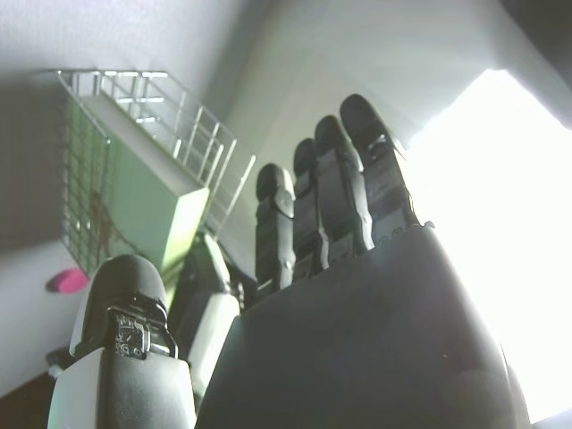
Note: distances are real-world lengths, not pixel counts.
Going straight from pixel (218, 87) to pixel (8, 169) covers 26.2 cm.
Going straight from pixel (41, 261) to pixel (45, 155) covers 18.1 cm.
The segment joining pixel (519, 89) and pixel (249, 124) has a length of 37.7 cm.
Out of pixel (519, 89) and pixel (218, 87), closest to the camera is pixel (519, 89).
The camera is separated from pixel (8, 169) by 27.8 cm.
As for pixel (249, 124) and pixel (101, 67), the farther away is pixel (249, 124).
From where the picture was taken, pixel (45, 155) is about 29.8 cm away.
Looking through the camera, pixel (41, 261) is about 39.4 cm away.
